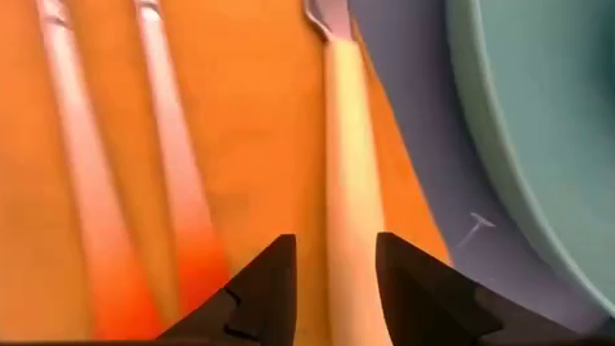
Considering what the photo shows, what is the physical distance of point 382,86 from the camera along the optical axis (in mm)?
139

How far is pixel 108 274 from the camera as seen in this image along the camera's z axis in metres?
0.10

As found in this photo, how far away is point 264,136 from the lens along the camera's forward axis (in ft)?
0.39

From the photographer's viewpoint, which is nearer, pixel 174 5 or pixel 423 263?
pixel 423 263

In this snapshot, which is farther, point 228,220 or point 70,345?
point 228,220

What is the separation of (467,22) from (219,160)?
0.279ft

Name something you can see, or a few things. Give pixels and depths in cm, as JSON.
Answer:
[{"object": "knife", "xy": [345, 170], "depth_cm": 12.1}]

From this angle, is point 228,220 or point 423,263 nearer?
point 423,263

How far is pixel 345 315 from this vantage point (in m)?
0.12

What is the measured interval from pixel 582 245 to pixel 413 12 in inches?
4.45

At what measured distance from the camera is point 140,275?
10.4 cm

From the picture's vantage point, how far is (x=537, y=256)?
6.54 inches

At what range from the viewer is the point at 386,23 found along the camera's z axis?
14.0 cm

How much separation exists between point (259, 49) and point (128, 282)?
73 millimetres

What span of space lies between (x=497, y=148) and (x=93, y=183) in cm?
11.6

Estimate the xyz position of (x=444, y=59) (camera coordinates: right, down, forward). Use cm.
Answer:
(4.9, -4.0, 15.0)

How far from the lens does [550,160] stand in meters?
0.17

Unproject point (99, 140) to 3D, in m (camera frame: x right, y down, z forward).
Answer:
(-0.052, -0.008, 0.103)
